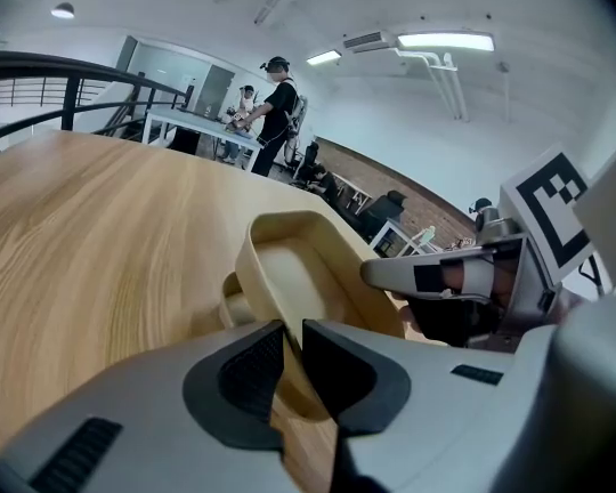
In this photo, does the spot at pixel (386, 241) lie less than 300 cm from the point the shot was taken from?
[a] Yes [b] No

a

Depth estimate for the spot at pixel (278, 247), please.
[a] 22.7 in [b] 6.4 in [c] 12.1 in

b

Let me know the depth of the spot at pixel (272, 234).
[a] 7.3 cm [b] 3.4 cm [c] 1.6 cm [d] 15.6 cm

d

